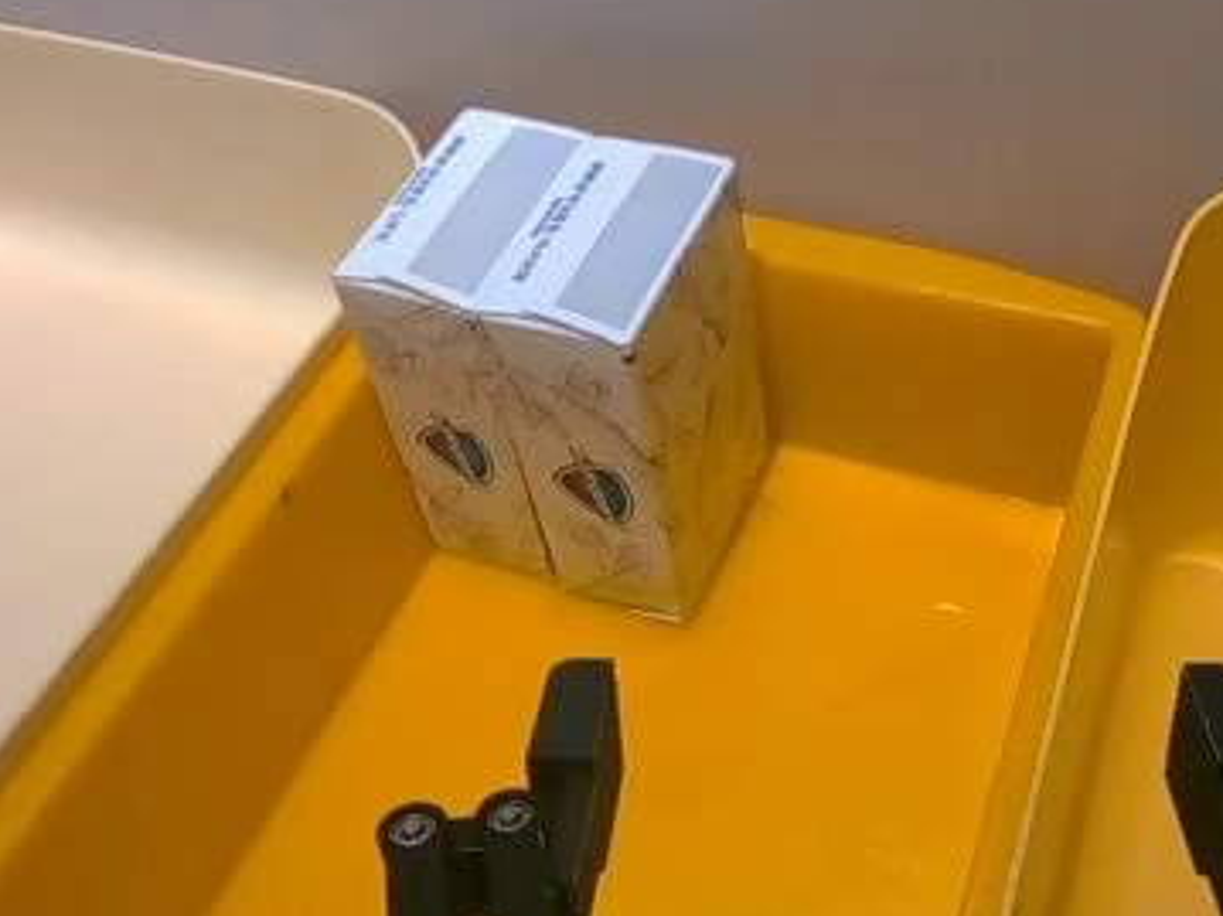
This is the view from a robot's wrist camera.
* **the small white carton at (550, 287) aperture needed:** 4 in
